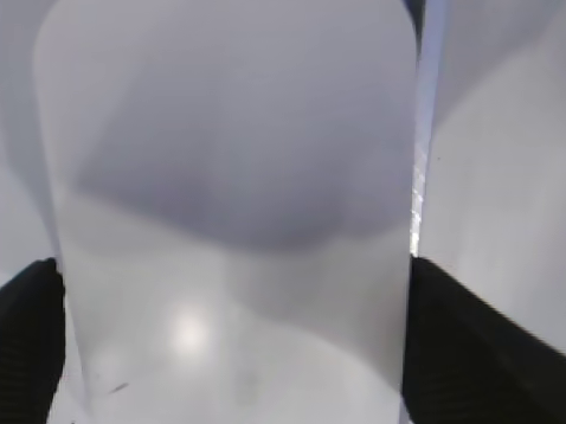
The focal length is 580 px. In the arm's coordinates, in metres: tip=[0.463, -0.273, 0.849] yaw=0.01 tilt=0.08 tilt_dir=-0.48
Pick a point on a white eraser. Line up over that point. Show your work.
White eraser: at (230, 207)
Spot straight below the gripper: (226, 294)
Gap right in the picture ≈ -0.001 m
Gap up in the picture ≈ 0.027 m
Picture right, in the arm's axes = (cos(yaw), sin(yaw)) = (cos(0.01), sin(0.01)) = (1.000, 0.010)
Picture up, in the arm's axes = (-sin(yaw), cos(yaw)) = (-0.010, 1.000)
Move = gap right * picture right + gap up * picture up = -0.001 * (1.000, 0.010) + 0.027 * (-0.010, 1.000) = (-0.001, 0.027) m
Goal = tip + move = (0.463, -0.273) + (-0.001, 0.027) = (0.462, -0.246) m
Distance to move = sqrt((-0.001)^2 + 0.027^2) = 0.027 m
Lined up to begin with (within 0.02 m)? 0.027 >= 0.02, so no
